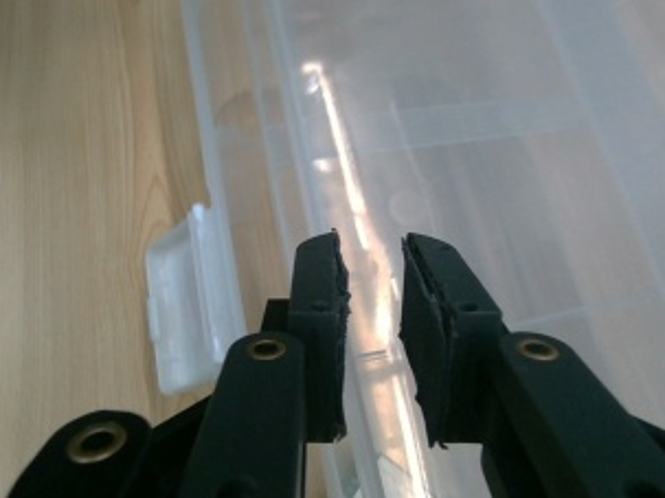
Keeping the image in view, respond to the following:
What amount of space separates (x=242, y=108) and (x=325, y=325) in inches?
10.37

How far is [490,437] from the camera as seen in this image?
0.071 meters

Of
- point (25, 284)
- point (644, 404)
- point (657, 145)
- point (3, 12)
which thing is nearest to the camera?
point (25, 284)

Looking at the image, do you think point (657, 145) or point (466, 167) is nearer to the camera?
point (466, 167)

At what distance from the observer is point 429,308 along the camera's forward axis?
0.084 metres

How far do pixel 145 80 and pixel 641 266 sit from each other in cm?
35.1

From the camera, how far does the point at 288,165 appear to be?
1.003 ft

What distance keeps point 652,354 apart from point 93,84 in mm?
394

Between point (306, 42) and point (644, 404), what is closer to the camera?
point (644, 404)

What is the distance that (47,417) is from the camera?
23.9cm

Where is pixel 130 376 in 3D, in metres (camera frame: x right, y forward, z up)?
(-0.106, 0.251, -0.067)

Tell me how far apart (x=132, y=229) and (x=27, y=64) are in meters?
0.137

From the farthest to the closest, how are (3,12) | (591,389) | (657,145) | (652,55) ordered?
(652,55) > (657,145) > (3,12) > (591,389)

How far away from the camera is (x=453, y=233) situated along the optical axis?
0.301 metres

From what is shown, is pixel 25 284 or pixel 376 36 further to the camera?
pixel 376 36

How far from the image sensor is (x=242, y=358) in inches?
2.89

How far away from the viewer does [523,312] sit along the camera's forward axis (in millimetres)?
291

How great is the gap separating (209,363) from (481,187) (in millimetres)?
212

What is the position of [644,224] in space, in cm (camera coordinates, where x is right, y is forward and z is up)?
(21.4, 32.6, 1.7)

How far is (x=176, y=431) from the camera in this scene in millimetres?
68

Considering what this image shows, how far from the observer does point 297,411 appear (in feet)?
0.204

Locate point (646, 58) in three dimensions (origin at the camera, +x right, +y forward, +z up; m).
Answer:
(0.255, 0.383, 0.155)

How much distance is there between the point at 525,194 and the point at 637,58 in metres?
0.177
